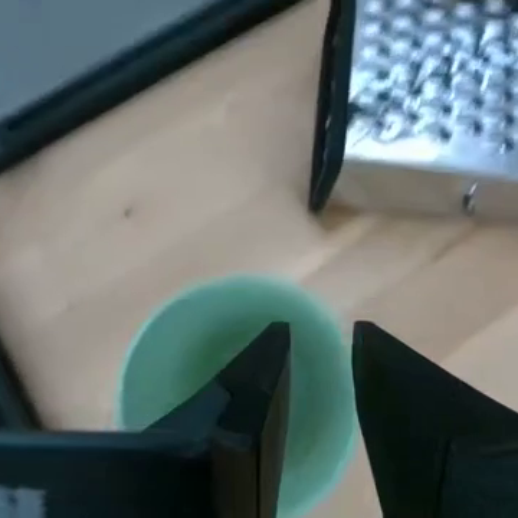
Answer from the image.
Query: The cup at pixel [189, 346] sideways from the fingers: how far? Use cm. Tell me briefly.
Result: 4.3 cm to the left, roughly.
Query: Would the gripper still be short of the cup at pixel [189, 346] after advancing 14 cm in the direction it points? Return a boolean.
Result: false
Query: How far is the cup at pixel [189, 346] from the tool's pointing line, up or down, in the wrist camera image? Use cm. Tell me briefly.
Result: About 3.2 cm down.
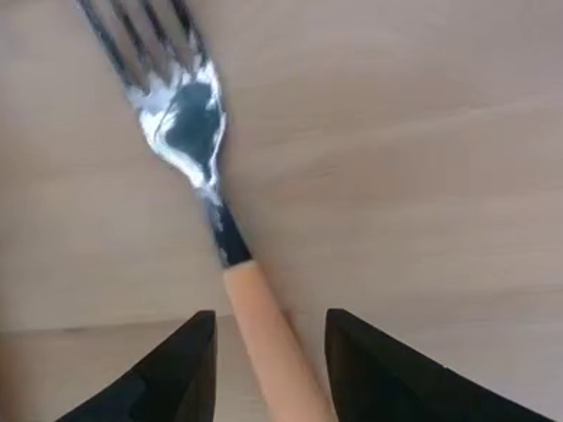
Query: The fork at pixel [216, 202] sideways from the fingers: how far? Use cm. Tell me briefly.
Result: 1.1 cm to the left, roughly.
Query: Would the gripper still be short of the fork at pixel [216, 202] after advancing 1.1 cm in the direction it points? Return a boolean.
Result: true
Query: How far is the fork at pixel [216, 202] from the tool's pointing line, up or down, in the wrist camera image? Use cm. Tell me briefly.
Result: About 2.4 cm up.
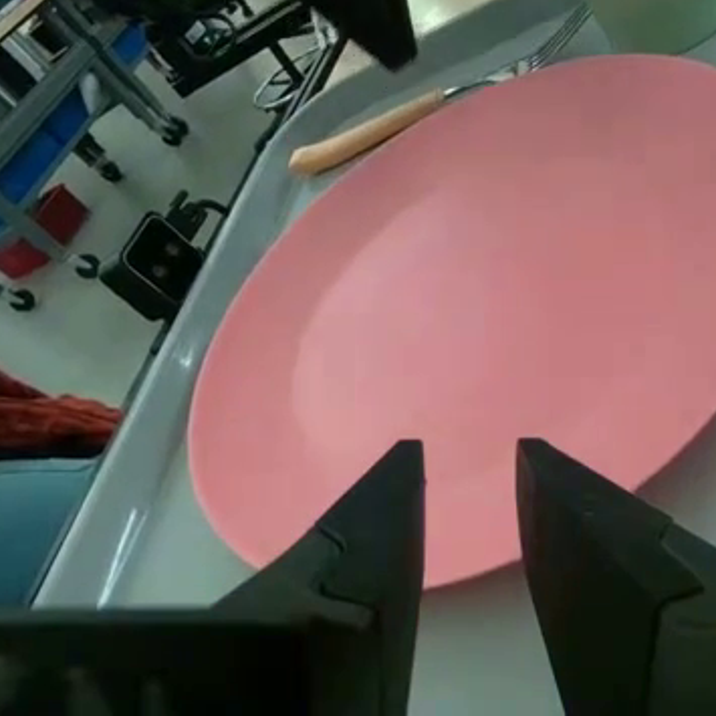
Query: The plate at pixel [521, 293] sideways from the fingers: how far? Use cm. Tell me briefly.
Result: 2.8 cm to the right, roughly.
Query: Would the gripper still be short of the plate at pixel [521, 293] after advancing 10 cm in the direction it points? Return a boolean.
Result: true
